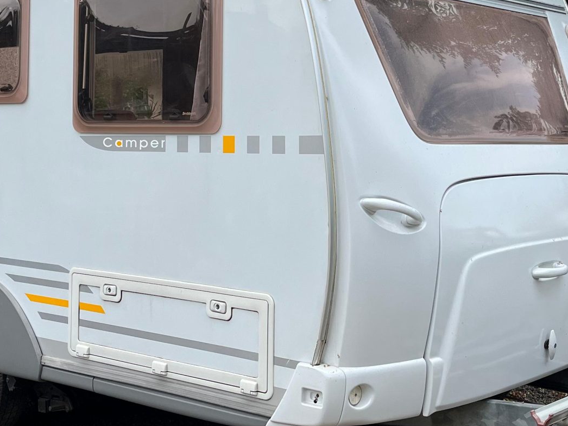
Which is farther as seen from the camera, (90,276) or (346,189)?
(90,276)

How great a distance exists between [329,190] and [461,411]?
108cm

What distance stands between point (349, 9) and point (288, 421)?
1.52 meters

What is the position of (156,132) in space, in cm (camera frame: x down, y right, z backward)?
(-33, -52, -418)

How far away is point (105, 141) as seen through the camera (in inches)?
172

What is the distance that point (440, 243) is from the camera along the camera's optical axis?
3.79m

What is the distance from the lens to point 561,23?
5.12m

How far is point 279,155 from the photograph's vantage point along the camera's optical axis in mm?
3773

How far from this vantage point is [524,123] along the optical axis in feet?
14.6

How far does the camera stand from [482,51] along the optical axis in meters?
4.44

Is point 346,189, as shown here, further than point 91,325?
No

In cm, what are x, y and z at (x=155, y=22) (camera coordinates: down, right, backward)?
(-78, -53, -417)

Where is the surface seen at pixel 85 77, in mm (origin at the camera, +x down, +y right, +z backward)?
(-588, -860, -4419)

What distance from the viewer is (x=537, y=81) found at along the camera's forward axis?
4.69m

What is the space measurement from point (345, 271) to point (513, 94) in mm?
1376

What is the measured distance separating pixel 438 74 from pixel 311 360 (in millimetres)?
1262

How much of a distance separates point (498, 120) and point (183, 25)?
1368 millimetres

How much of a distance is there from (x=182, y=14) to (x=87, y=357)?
1.51m

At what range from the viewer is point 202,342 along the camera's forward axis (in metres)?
4.06

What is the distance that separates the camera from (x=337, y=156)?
142 inches
